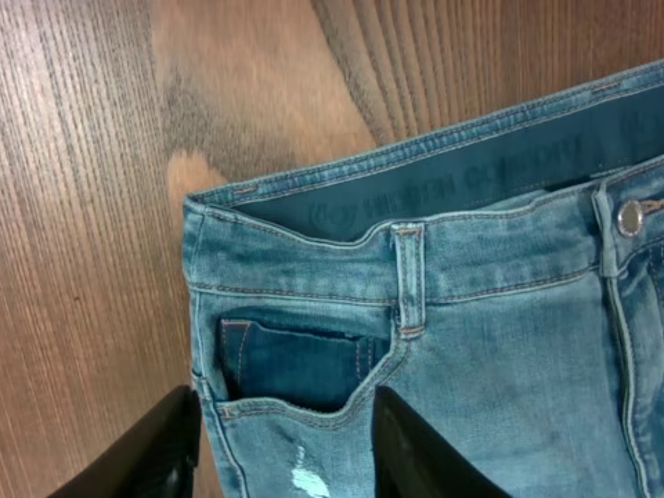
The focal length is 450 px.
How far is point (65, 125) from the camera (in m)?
0.201
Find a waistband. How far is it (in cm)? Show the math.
Pixel: (522, 248)
Edge pixels: (447, 127), (494, 292)
Apparent size = sqrt((494 - 447)**2 + (292 - 127)**2) = 172 px
Physical size ~ 7.6 cm
Distance from the camera = focal length * physical size / apparent size = 450 * 7.6 / 172 = 19.9 cm
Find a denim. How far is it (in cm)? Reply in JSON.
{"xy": [422, 267], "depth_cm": 19.7}
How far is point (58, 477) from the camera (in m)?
0.238
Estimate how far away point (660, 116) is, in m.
0.195
